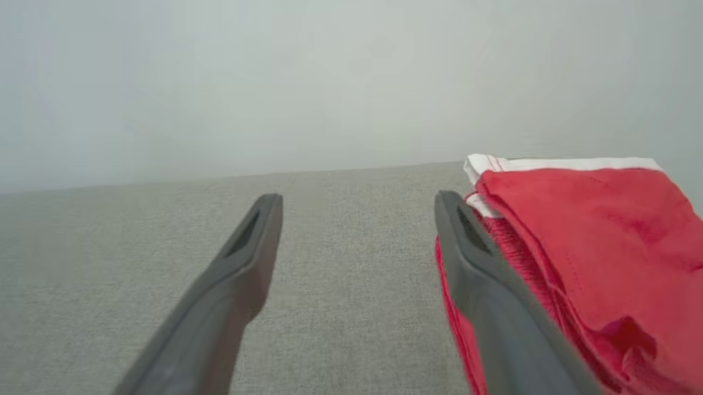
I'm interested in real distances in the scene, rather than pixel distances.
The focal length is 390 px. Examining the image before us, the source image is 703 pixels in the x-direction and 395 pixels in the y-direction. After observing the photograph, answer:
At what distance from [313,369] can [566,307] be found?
0.449 feet

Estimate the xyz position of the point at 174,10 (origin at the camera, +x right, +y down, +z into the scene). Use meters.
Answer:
(-0.234, -0.248, 0.513)

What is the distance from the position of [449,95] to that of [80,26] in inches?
20.34

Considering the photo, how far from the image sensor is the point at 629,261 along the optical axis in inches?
7.34

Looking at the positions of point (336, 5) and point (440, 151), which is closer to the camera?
point (336, 5)

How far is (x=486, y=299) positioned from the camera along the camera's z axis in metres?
0.08

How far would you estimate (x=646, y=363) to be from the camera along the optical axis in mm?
133

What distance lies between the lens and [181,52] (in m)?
0.54

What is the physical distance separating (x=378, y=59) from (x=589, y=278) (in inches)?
17.76

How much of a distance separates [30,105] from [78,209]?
1.015 feet

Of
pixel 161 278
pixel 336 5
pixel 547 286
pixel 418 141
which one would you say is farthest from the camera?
pixel 418 141

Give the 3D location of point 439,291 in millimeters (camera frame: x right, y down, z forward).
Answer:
(60, 64, 262)

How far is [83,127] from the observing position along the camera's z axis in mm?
588

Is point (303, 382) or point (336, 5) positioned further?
point (336, 5)

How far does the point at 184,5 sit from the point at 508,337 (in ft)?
1.90

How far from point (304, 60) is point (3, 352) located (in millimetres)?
447

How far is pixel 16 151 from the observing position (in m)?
0.60

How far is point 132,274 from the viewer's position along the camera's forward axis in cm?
29.2

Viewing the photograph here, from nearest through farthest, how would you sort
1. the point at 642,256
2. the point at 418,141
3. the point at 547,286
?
the point at 547,286
the point at 642,256
the point at 418,141

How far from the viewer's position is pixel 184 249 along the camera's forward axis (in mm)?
316

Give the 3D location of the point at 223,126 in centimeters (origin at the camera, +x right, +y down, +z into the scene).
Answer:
(-19.4, -10.8, 59.0)

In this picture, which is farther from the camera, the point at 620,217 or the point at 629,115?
the point at 629,115

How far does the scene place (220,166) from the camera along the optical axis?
621 millimetres
